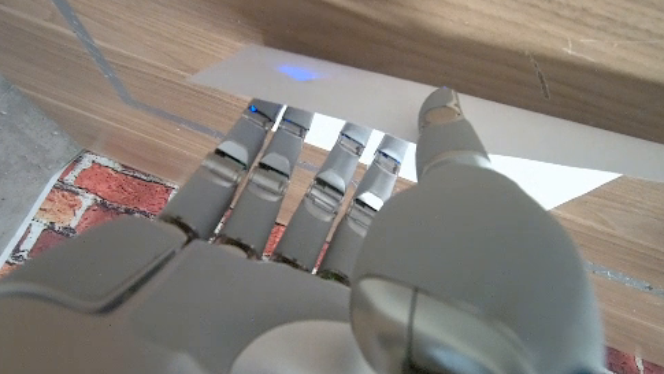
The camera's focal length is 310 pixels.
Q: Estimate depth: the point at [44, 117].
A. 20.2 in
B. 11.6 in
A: A
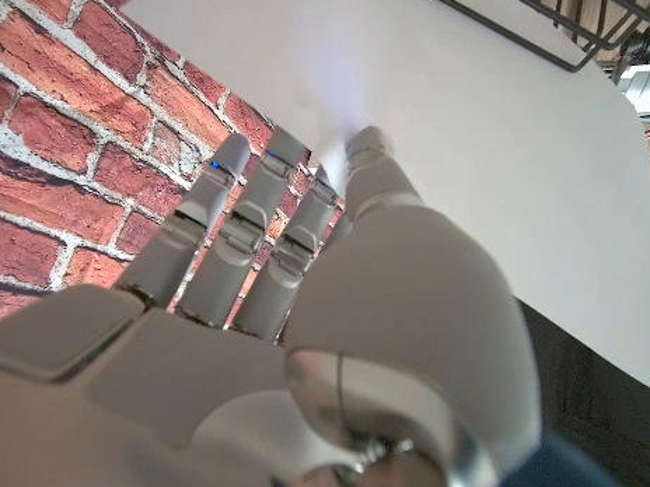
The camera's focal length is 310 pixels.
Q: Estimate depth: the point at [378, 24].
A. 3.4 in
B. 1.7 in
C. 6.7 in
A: C
